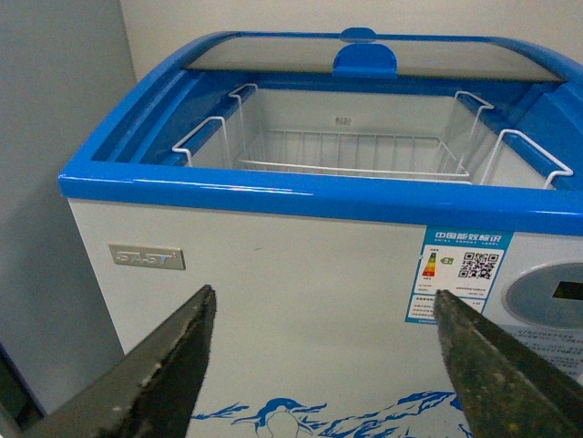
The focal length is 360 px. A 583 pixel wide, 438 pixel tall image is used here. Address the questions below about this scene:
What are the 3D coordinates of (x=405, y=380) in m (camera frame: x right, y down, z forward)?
(0.120, 0.163, 0.376)

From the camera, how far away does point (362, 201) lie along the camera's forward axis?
275 millimetres

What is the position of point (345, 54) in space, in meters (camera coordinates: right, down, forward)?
(0.068, -0.210, 0.451)

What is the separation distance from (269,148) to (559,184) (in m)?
0.574

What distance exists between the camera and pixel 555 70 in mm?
456

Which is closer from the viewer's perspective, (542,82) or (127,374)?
(127,374)

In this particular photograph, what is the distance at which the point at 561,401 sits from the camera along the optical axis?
62mm

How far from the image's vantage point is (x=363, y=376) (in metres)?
0.381

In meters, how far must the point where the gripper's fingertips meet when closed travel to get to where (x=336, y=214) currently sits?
0.186

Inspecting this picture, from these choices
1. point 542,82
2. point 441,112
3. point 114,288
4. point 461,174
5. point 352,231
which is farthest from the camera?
point 441,112

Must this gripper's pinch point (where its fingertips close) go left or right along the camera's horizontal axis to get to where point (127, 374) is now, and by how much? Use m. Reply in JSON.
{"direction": "left", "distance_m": 0.038}

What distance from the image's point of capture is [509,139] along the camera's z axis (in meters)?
0.477

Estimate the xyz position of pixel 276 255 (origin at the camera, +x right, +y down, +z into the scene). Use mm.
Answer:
(-13, 28, 315)

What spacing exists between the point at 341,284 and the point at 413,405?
189 millimetres

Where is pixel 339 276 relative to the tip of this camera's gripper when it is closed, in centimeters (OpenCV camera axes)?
(3.3, 2.6, 21.6)

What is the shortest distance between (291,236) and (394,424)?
280mm

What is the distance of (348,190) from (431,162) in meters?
0.578

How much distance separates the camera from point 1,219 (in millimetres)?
506

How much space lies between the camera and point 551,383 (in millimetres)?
64

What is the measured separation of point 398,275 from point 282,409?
24.2cm

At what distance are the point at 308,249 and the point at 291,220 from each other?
0.102 ft

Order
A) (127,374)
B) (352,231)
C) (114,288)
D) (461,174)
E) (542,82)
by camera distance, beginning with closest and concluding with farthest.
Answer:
(127,374)
(352,231)
(114,288)
(542,82)
(461,174)

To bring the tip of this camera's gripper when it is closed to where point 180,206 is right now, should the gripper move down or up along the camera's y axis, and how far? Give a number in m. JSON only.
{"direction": "up", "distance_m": 0.035}

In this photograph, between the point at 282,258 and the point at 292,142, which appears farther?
the point at 292,142

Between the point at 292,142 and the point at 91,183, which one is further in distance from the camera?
the point at 292,142

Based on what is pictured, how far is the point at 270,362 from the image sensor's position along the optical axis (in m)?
0.390

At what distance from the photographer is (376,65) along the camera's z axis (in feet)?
1.473
